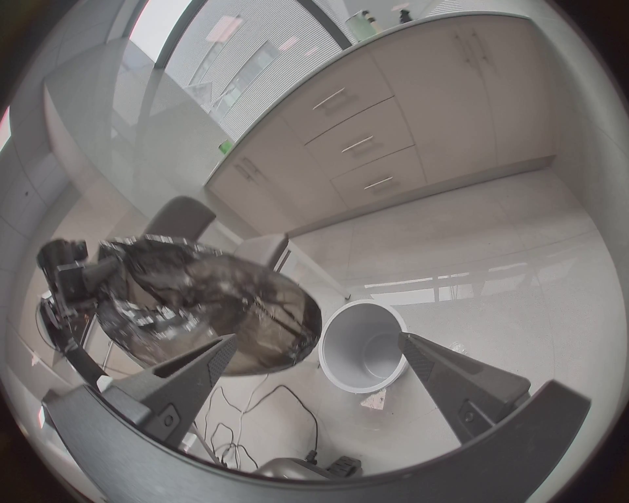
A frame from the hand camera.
1. Which sits closer to the camera, the surface at [285, 193] or the surface at [287, 142], in this frame? Return JSON.
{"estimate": "surface at [287, 142]"}
2. Which sits closer to the camera, the surface at [332, 250] or the surface at [324, 404], in this frame? Return JSON.
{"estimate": "surface at [324, 404]"}
3. Which sits closer to the camera, the surface at [248, 173] or the surface at [444, 218], in this frame? Return JSON.
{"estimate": "surface at [444, 218]"}
4. Estimate the distance from the camera to the surface at [231, 219]. (Unit: m) Return JSON.
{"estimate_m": 1.209}
5. What's the length of the vector from the surface at [444, 218] to the surface at [248, 173], in m? Return JSON.
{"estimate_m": 1.100}
6. Distance from the surface at [332, 250] to the surface at [285, 193], in m? Return JSON.
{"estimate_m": 0.458}
7. Estimate the true distance between the surface at [324, 404] and the surface at [231, 219]. (Unit: m) Return JSON.
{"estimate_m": 1.279}
